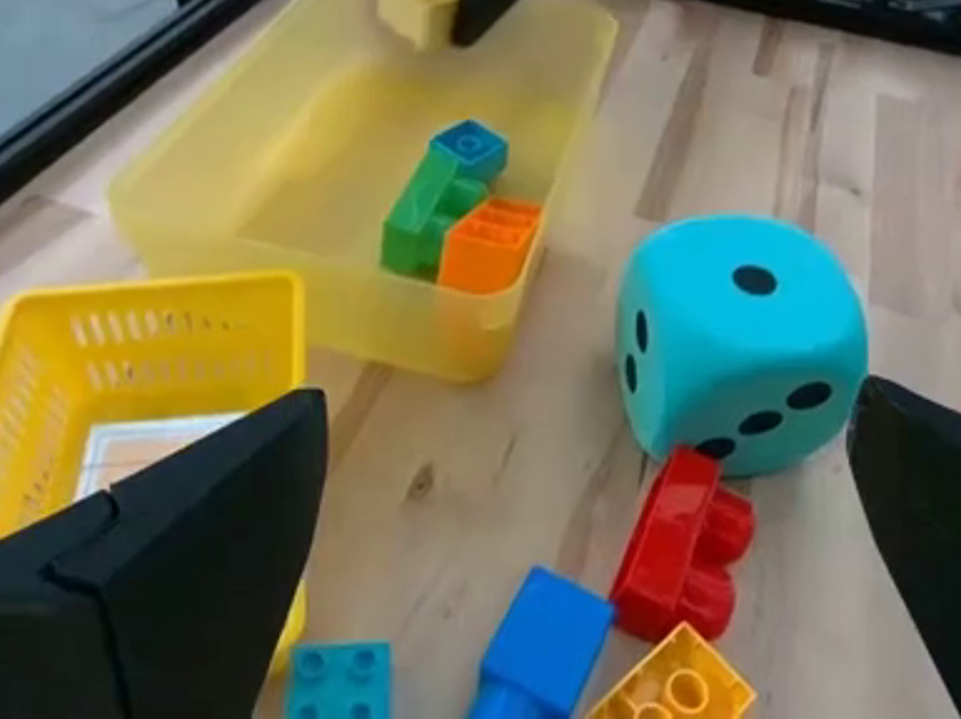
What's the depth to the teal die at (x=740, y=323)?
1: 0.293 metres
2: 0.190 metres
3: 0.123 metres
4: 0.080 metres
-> 1: 0.293 metres
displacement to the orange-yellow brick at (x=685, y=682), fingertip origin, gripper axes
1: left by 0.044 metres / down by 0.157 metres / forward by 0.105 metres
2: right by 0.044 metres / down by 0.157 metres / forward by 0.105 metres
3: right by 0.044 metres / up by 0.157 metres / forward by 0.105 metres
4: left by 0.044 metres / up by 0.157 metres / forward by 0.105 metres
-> 2: right by 0.044 metres / down by 0.157 metres / forward by 0.105 metres
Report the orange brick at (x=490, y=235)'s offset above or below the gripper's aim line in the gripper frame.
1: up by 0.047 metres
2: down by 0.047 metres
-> 2: down by 0.047 metres
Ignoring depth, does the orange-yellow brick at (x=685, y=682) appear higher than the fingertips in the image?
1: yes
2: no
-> 2: no
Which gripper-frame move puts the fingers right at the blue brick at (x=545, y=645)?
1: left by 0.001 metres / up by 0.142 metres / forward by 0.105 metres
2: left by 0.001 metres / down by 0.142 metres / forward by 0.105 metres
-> 2: left by 0.001 metres / down by 0.142 metres / forward by 0.105 metres
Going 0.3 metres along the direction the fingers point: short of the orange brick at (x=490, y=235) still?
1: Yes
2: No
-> 2: No
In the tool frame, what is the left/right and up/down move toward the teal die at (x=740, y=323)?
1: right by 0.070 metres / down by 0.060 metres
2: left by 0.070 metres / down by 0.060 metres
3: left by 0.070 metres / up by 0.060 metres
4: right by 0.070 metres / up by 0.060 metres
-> 1: right by 0.070 metres / down by 0.060 metres
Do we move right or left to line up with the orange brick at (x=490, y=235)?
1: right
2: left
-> 2: left
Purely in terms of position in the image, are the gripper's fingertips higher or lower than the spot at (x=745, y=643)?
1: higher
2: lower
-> 1: higher
